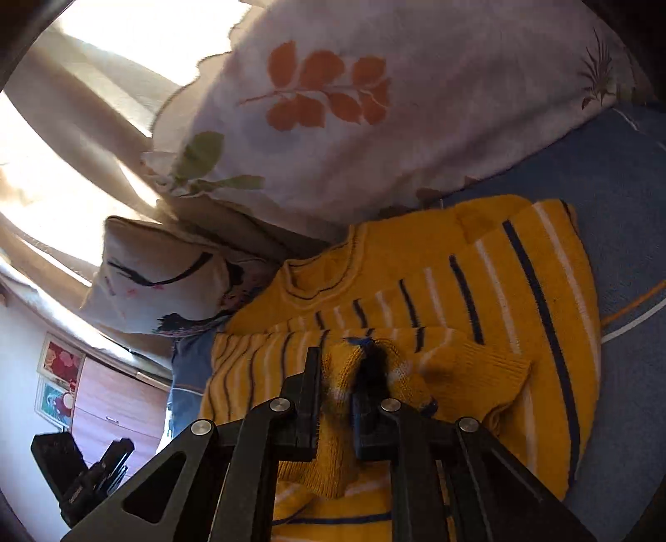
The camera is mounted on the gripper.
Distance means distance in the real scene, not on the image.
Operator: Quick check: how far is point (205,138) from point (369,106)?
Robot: About 12.2 cm.
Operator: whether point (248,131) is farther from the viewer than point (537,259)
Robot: Yep.
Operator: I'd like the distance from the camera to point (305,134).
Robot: About 14.9 cm.
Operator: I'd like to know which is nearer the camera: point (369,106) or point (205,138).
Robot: Point (369,106).
